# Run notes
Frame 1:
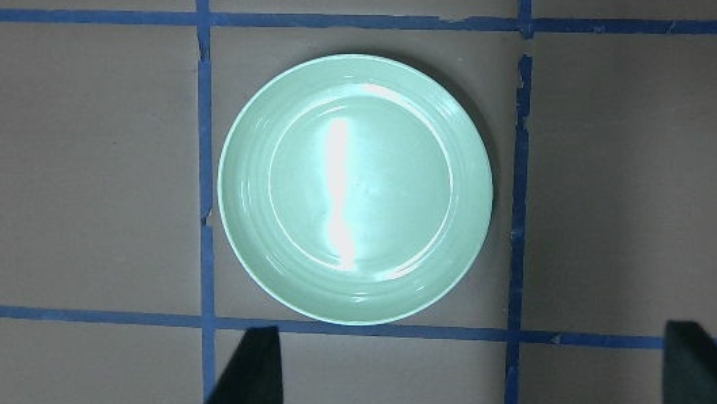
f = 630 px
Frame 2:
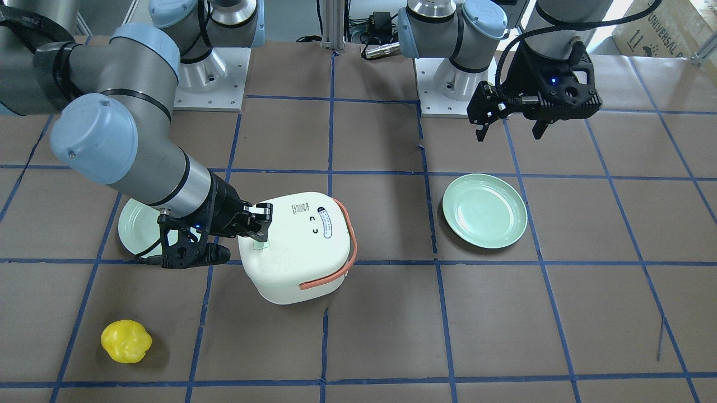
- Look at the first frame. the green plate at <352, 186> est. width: 207 mm
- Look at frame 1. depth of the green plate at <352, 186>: 482 mm
